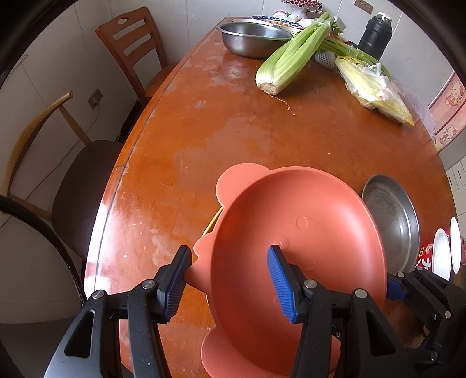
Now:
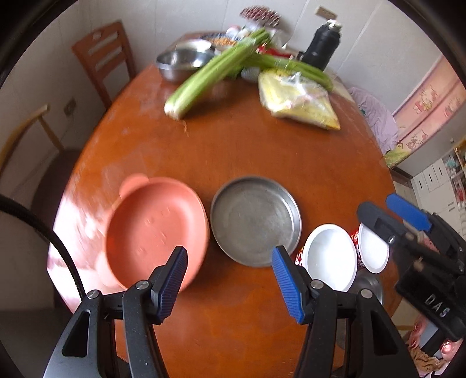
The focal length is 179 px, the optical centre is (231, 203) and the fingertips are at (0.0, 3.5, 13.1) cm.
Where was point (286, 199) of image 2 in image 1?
[403, 202]
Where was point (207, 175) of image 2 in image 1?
[333, 170]
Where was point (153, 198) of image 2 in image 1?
[289, 192]
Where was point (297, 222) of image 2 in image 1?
[414, 227]
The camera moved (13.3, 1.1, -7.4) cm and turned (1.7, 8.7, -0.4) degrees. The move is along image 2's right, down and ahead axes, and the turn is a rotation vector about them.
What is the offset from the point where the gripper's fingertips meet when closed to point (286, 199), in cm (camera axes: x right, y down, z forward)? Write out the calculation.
Match in image 1: (403, 202)
Lens distortion: too large to triangulate
Depth ≈ 27.8 cm
Right of the camera ≈ 8.9 cm
Down from the camera ≈ -0.5 cm
Offset = (right, down, depth) − fingertips = (8.9, -0.5, 27.8) − (0.0, 3.5, 13.1) = (8.9, -4.0, 14.7) cm
Is that point where the fingertips would close? no
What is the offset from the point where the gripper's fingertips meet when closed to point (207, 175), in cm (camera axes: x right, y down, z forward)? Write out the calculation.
Match in image 1: (333, 170)
Lens distortion: too large to triangulate
Depth ≈ 28.3 cm
Right of the camera = (x − centre x) × depth / focal length = (207 − 231) × 28.3 / 179 = -3.8 cm
Down from the camera = (y − centre y) × depth / focal length = (175 − 203) × 28.3 / 179 = -4.4 cm
Offset = (right, down, depth) − fingertips = (-3.8, -4.4, 28.3) − (0.0, 3.5, 13.1) = (-3.8, -7.9, 15.2) cm
Is that point where the fingertips would close? no
